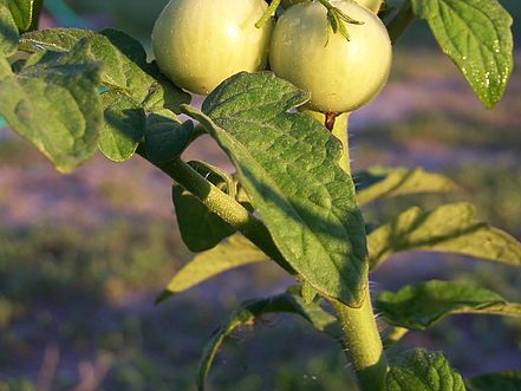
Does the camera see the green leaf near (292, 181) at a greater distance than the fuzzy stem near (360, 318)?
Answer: No.
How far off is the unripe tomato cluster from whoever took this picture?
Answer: Approximately 54.1 cm.
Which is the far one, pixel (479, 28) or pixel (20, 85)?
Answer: Pixel (479, 28).
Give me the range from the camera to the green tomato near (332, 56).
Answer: Approximately 54.0 cm.
